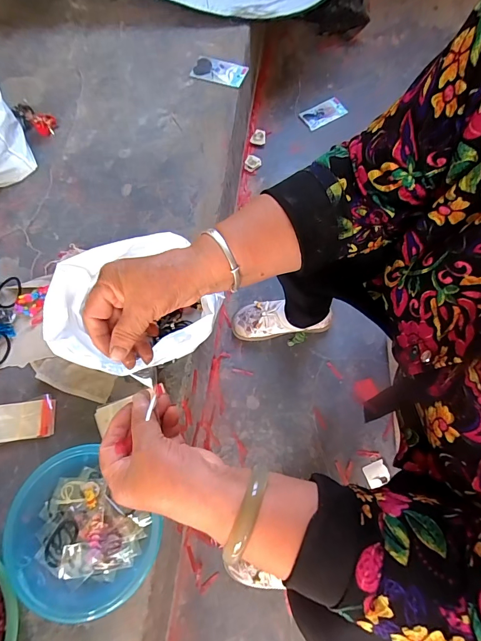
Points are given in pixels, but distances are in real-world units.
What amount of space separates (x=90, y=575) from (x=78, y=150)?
34.44 inches

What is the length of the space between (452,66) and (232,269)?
20.8 cm

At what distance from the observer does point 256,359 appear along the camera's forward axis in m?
0.849

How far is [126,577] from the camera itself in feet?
1.745

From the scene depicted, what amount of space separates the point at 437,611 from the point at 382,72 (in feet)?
4.514

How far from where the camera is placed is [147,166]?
2.722 ft

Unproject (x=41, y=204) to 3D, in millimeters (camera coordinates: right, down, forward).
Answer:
(-449, -261, 810)

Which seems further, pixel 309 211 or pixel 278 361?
pixel 278 361

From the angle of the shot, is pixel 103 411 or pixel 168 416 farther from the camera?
pixel 103 411

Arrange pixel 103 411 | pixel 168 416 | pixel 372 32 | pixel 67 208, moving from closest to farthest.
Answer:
pixel 168 416
pixel 103 411
pixel 67 208
pixel 372 32

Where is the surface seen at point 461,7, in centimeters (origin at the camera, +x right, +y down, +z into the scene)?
(78.2, -110.6, 123.1)

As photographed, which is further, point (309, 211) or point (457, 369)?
point (309, 211)

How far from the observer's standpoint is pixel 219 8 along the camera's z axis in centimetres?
96.7

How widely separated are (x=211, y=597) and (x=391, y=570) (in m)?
0.635

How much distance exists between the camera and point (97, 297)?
0.303 m

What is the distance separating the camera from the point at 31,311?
0.712 meters

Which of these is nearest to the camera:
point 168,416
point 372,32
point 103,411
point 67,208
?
point 168,416

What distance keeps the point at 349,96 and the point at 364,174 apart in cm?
100.8

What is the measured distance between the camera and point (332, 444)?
30.46 inches

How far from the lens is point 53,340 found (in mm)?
578

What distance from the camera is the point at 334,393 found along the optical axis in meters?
0.805

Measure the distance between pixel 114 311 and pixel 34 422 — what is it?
44.3 cm

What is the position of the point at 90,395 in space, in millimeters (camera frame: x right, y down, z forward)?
(-278, 140, 658)
